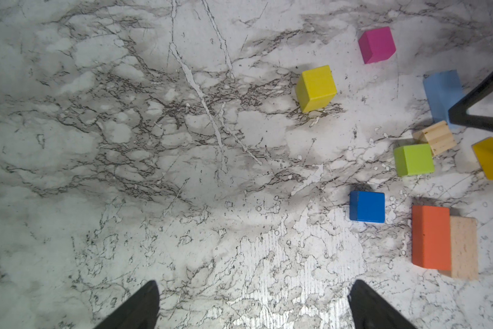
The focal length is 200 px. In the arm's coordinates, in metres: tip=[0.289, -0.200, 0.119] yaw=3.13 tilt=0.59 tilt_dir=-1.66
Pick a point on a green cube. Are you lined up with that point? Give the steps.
Green cube: pixel (413, 156)
Spot straight below the gripper: (244, 246)
Gap right in the picture ≈ 0.180 m
Gap up in the picture ≈ 0.088 m
Picture right, in the arm's axes = (cos(yaw), sin(yaw)) = (cos(3.13), sin(3.13)) = (-1.000, 0.012)
Picture up, in the arm's axes = (-sin(yaw), cos(yaw)) = (-0.012, -1.000)
Move = gap right × picture right + gap up × picture up = 0.180 × (-1.000, 0.012) + 0.088 × (-0.012, -1.000) = (-0.181, -0.086) m
Goal = tip + move = (0.289, -0.200) + (-0.181, -0.086) = (0.108, -0.286) m
Length of the move = √((-0.181)² + (-0.086)²) = 0.200 m
Lined up (within 0.02 m)? 0.200 ≥ 0.02, so no
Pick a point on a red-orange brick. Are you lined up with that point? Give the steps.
Red-orange brick: pixel (431, 217)
Spot straight below the gripper: (244, 246)
Gap right in the picture ≈ 0.194 m
Gap up in the picture ≈ 0.027 m
Picture right, in the arm's axes = (cos(yaw), sin(yaw)) = (cos(3.13), sin(3.13)) = (-1.000, 0.012)
Picture up, in the arm's axes = (-sin(yaw), cos(yaw)) = (-0.012, -1.000)
Move = gap right × picture right + gap up × picture up = 0.194 × (-1.000, 0.012) + 0.027 × (-0.012, -1.000) = (-0.194, -0.025) m
Goal = tip + move = (0.289, -0.200) + (-0.194, -0.025) = (0.095, -0.225) m
Length of the move = √((-0.194)² + (-0.025)²) = 0.196 m
Lined up (within 0.02 m)? 0.196 ≥ 0.02, so no
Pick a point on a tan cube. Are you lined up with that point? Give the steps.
Tan cube: pixel (437, 134)
Spot straight below the gripper: (244, 246)
Gap right in the picture ≈ 0.211 m
Gap up in the picture ≈ 0.111 m
Picture right, in the arm's axes = (cos(yaw), sin(yaw)) = (cos(3.13), sin(3.13)) = (-1.000, 0.012)
Picture up, in the arm's axes = (-sin(yaw), cos(yaw)) = (-0.012, -1.000)
Move = gap right × picture right + gap up × picture up = 0.211 × (-1.000, 0.012) + 0.111 × (-0.012, -1.000) = (-0.212, -0.108) m
Goal = tip + move = (0.289, -0.200) + (-0.212, -0.108) = (0.077, -0.308) m
Length of the move = √((-0.212)² + (-0.108)²) = 0.238 m
Lined up (within 0.02 m)? 0.238 ≥ 0.02, so no
